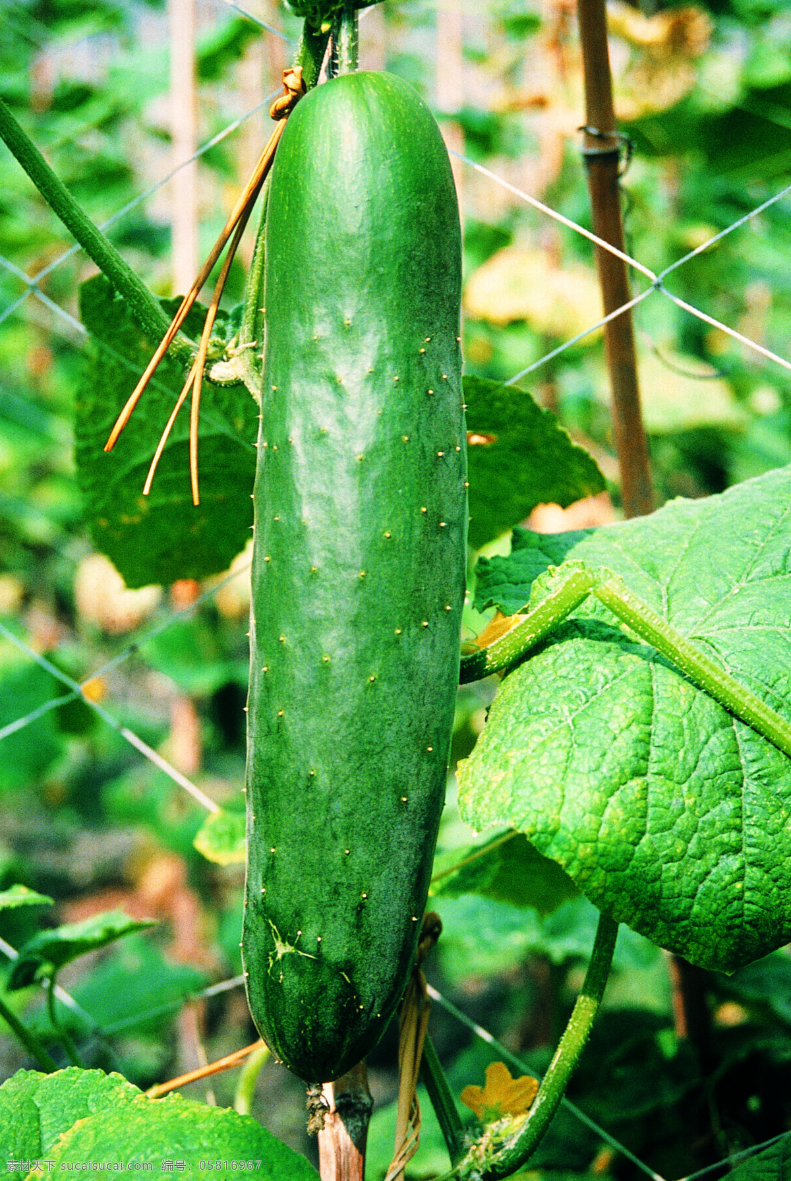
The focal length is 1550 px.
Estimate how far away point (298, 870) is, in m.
0.374
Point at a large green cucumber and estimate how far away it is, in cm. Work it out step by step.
Location: (356, 570)
Edge pixels: (327, 1079), (377, 73)
Span in pixels = √((377 - 327)² + (1079 - 73)²) = 1007 px
Physical span ≈ 24.5 cm
Depth = focal length · physical span / span in pixels = 1550 · 24.5 / 1007 = 37.7 cm
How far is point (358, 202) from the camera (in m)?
0.376
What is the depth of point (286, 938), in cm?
37.7
